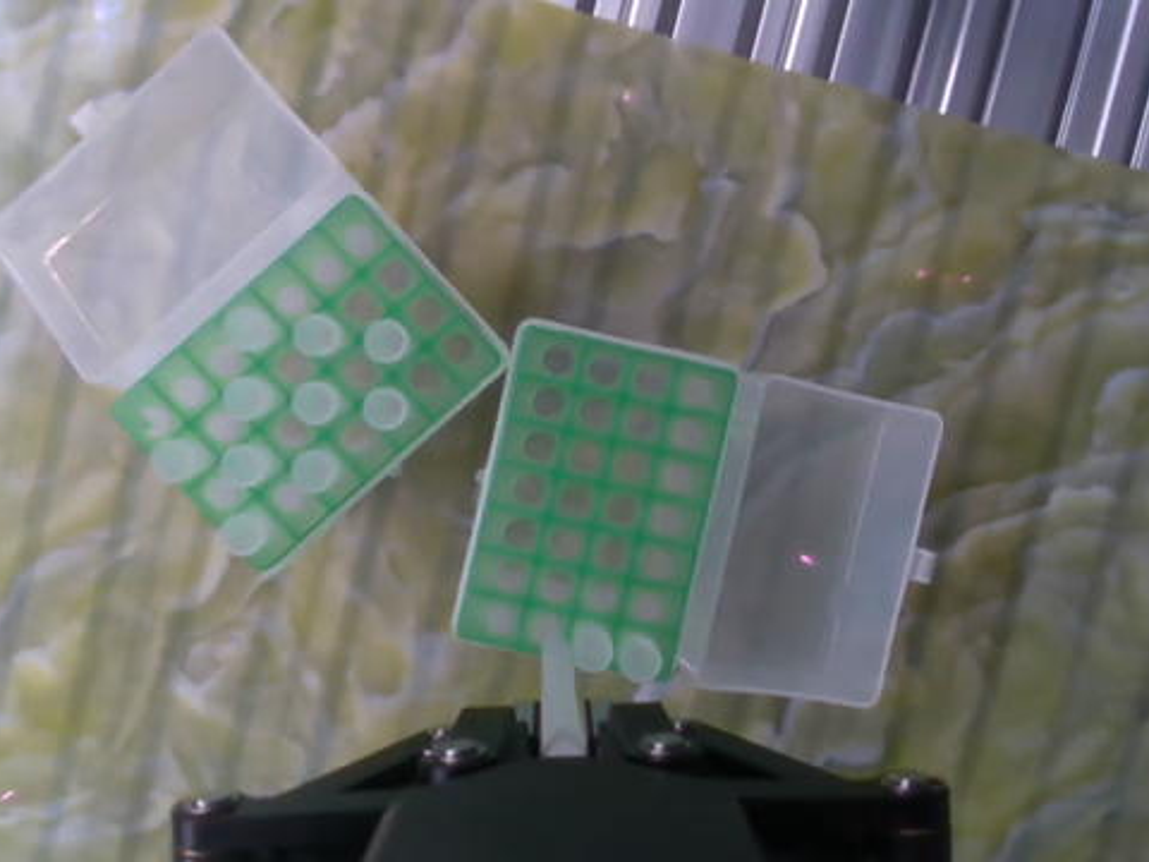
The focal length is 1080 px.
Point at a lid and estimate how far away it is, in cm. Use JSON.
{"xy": [810, 561], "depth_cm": 52.0}
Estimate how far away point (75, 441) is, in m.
0.53
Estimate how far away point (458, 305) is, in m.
0.40
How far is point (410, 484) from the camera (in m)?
0.54
